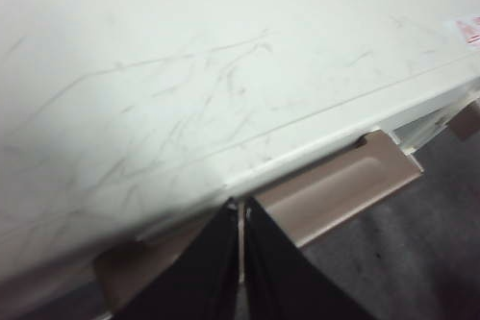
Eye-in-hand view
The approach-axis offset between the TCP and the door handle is 1.4 in.
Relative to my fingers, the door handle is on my right.
